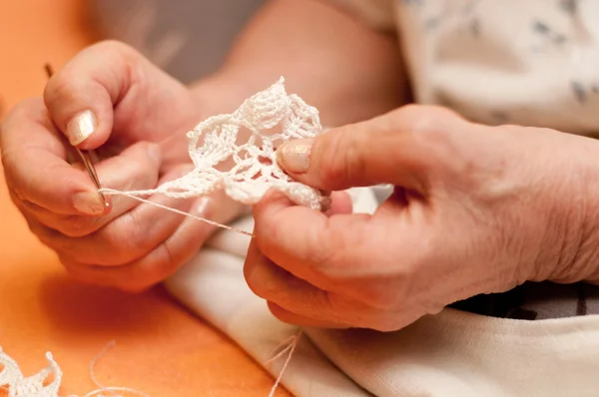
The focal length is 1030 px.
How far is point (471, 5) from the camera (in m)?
0.45
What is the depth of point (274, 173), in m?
0.33
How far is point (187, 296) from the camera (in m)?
0.40
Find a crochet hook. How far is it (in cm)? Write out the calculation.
Position in the image: (84, 154)
Opposite edges: (46, 64), (107, 205)
Apparent span = sqrt((107 - 46)^2 + (205 - 64)^2) = 154 px
True span ≈ 5.5 cm
Distance from the camera = focal length * true span / apparent span = 1030 * 5.5 / 154 = 36.8 cm
